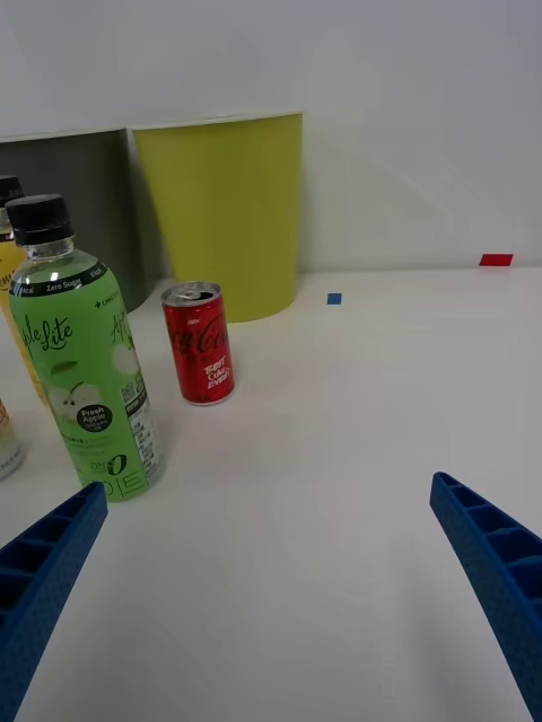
What distance separates the red can at (202, 345) from the camera?
Answer: 0.378 m
Who's closer to the camera, pixel (300, 207) or the green bottle at (89, 373)?
Answer: the green bottle at (89, 373)
Camera distance of the light green bin at (226, 209)?
Answer: 0.480 m
